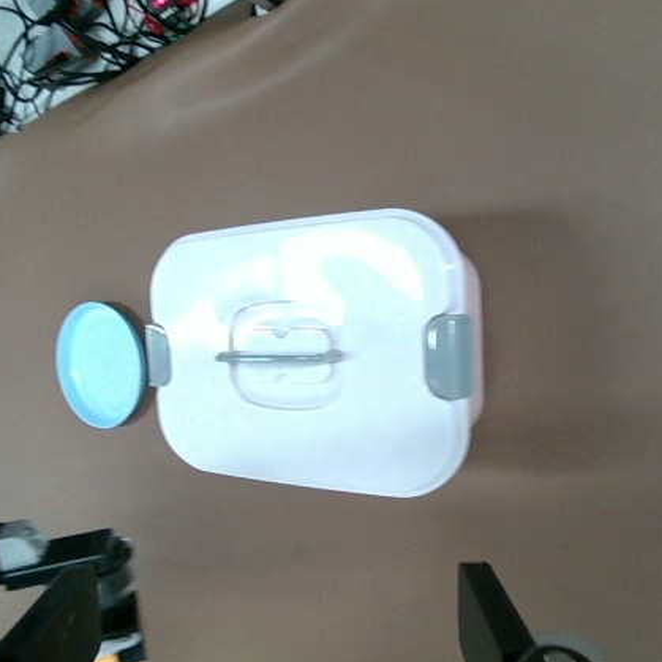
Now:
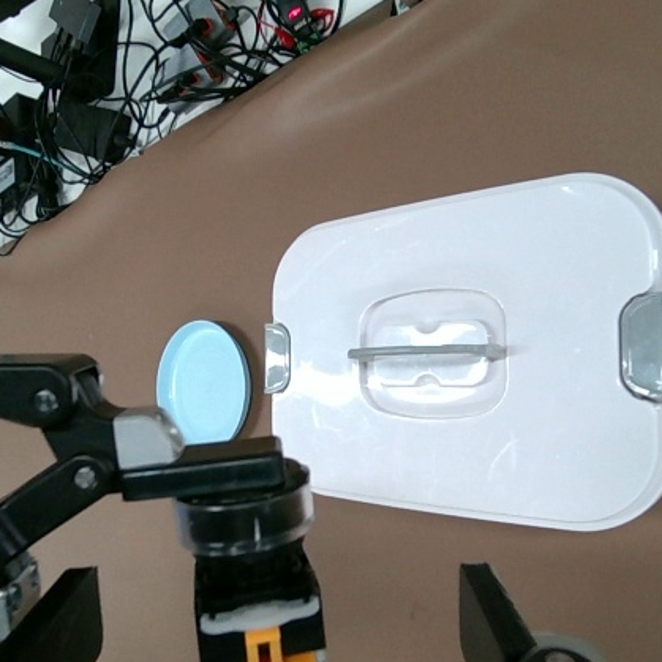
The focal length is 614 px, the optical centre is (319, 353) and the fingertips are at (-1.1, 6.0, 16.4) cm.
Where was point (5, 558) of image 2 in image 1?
out of view
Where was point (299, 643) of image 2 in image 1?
[130, 659]
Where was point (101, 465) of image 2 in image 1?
out of view
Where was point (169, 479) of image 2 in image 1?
[36, 574]
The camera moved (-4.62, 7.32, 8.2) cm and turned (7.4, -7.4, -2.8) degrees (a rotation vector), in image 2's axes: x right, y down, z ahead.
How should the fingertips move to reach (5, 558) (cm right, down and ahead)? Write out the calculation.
Match in image 1: out of view, so can't triangulate
Estimated depth ≈ 15.0 cm
Right of the camera ≈ -7.8 cm
Down from the camera ≈ 5.1 cm
From the fingertips = (right, down, depth) − fingertips = (-7.8, 5.1, 15.0) − (-1.1, 6.0, 16.4) = (-6.7, -0.9, -1.4) cm
Would the fingertips close on that exact spot? no
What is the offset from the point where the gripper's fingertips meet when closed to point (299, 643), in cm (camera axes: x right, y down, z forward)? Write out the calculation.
Match in image 1: (130, 659)
Lens distortion: small
Without the rotation = (130, 659) rotated by (-7.4, 7.4, 2.8) degrees = (186, 744)
Disparity in x = 186 − 299 = -113 px
Pixels from centre = 186 − 319 = -133 px
Depth = (focal length × move right − pixels from centre × move ahead) ÷ disparity = (614 × (-4.62) − (-133) × 8.2) ÷ (-113) = (-2836.68 − (-1090.6)) ÷ (-113) = -1746.08 ÷ (-113) = 15.5 cm
Right of the camera = (x − centre x) × depth ÷ focal length = (299 − 319) × 15.5 ÷ 614 = -0.5 cm
Down from the camera = (y − centre y) × depth ÷ focal length = (643 − 353) × 15.5 ÷ 614 = 7.3 cm
From the fingertips = (right, down, depth) − fingertips = (-0.5, 7.3, 15.5) − (-1.1, 6.0, 16.4) = (0.6, 1.3, -0.9) cm
Would the fingertips close on that exact spot? maybe
